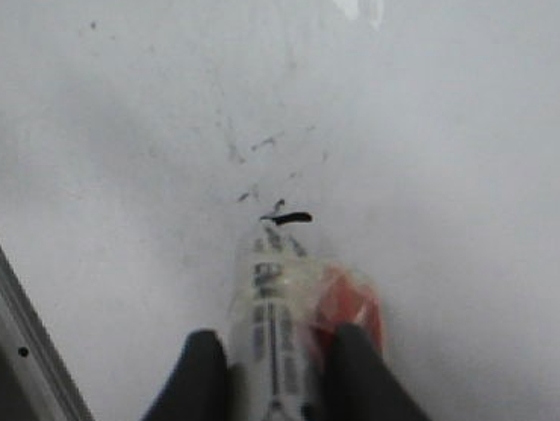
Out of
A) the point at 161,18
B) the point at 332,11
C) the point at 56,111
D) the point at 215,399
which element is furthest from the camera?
the point at 56,111

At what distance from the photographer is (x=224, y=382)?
3.90 inches

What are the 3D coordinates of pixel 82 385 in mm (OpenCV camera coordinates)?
(-63, 56, 240)

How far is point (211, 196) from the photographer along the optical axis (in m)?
0.21

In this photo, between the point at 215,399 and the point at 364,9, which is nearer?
the point at 215,399

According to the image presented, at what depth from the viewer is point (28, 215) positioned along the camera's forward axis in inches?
9.85

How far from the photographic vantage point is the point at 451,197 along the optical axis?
0.569ft

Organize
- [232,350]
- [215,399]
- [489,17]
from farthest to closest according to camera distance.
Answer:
[489,17] > [232,350] > [215,399]

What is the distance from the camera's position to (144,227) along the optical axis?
223 mm

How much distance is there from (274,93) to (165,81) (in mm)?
38

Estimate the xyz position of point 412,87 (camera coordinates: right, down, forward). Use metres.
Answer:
(0.032, -0.030, 0.178)

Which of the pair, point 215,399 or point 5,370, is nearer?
point 215,399

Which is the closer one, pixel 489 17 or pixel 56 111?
pixel 489 17

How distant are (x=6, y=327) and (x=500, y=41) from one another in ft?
0.60

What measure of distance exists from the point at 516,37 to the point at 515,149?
0.03 m

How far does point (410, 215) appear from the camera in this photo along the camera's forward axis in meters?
0.18

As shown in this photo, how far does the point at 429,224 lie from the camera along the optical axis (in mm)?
177

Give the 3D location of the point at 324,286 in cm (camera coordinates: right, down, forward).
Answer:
(0.8, 1.4, 13.6)

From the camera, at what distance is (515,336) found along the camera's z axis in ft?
0.55

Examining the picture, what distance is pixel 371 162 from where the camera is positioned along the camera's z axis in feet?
0.60

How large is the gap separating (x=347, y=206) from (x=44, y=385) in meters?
0.12

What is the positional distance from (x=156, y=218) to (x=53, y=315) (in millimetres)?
55

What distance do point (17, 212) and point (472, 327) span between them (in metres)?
0.16
